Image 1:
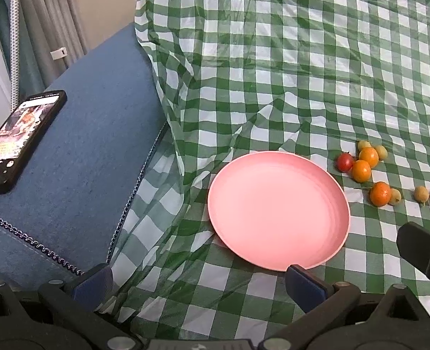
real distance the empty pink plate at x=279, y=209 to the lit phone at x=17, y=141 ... 34.1 centimetres
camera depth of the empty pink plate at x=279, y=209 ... 36.2 centimetres
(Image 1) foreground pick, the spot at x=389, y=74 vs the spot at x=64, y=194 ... The spot at x=64, y=194
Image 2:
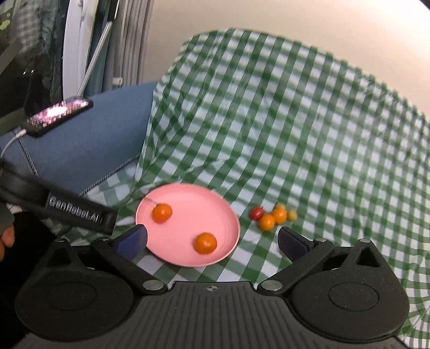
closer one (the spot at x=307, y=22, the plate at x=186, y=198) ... The plate at x=186, y=198
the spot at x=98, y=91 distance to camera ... 74.3 centimetres
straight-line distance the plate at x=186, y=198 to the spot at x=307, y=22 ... 80.7 centimetres
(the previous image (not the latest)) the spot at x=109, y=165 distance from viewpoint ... 29.0 centimetres
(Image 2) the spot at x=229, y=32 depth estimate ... 59.0 centimetres
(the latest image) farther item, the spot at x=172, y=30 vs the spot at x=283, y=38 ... The spot at x=172, y=30
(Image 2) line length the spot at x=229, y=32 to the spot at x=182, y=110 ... 36.3 centimetres
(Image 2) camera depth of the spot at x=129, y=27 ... 68.2 centimetres
